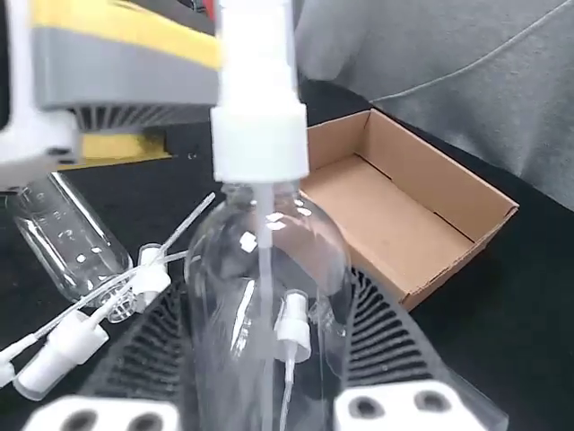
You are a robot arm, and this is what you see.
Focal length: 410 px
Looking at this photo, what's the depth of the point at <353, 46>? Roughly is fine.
Looks like 44 cm.

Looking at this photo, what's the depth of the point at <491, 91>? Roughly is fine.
Looks like 38 cm.

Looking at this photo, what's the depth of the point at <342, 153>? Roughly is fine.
Looks like 39 cm.

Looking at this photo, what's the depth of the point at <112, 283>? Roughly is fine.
Looks like 23 cm.

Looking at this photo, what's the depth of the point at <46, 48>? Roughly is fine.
Looks like 8 cm.

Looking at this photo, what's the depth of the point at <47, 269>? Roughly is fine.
Looks like 22 cm.

